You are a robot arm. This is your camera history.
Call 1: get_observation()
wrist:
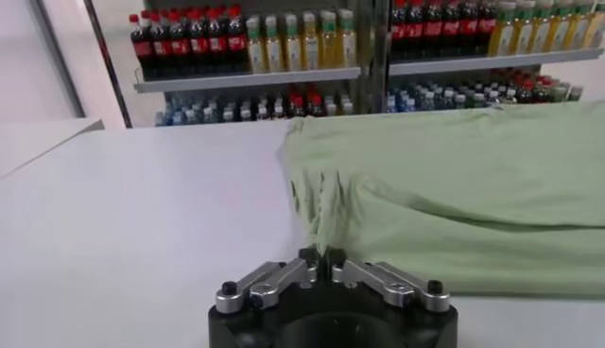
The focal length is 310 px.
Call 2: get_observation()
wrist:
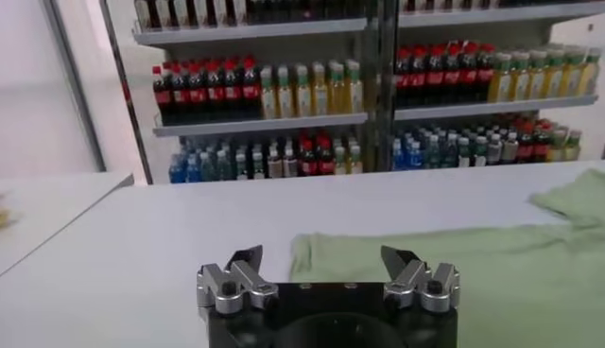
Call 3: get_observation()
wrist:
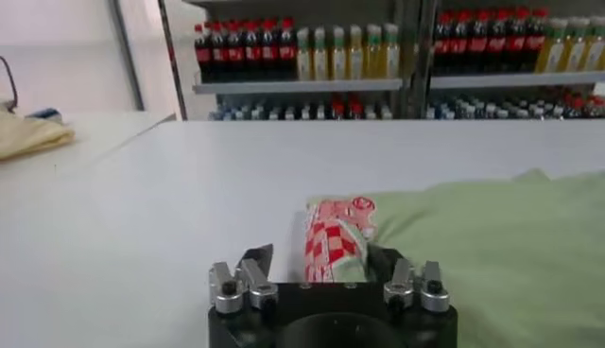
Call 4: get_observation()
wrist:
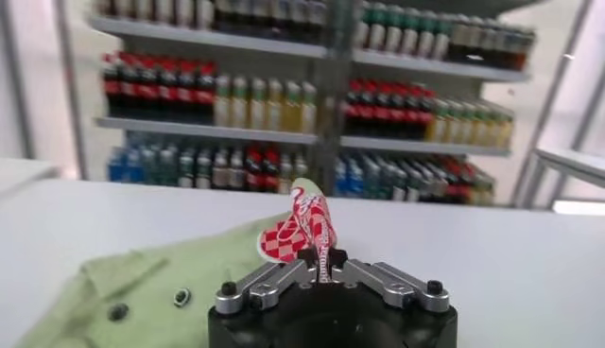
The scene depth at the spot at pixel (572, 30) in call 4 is 130 centimeters.
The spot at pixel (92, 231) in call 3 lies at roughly 29 centimeters from the camera.
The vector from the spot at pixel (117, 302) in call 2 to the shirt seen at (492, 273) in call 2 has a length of 35 centimeters.
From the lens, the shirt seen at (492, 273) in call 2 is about 30 centimeters away.
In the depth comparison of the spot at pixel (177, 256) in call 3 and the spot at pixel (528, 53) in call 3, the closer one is the spot at pixel (177, 256) in call 3.
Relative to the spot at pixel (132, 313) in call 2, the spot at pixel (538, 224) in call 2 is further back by 9 centimeters.
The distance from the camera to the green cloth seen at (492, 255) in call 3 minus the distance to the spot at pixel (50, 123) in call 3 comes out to -26 centimeters.
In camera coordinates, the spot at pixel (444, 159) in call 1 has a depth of 35 centimeters.
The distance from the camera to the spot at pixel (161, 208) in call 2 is 45 centimeters.
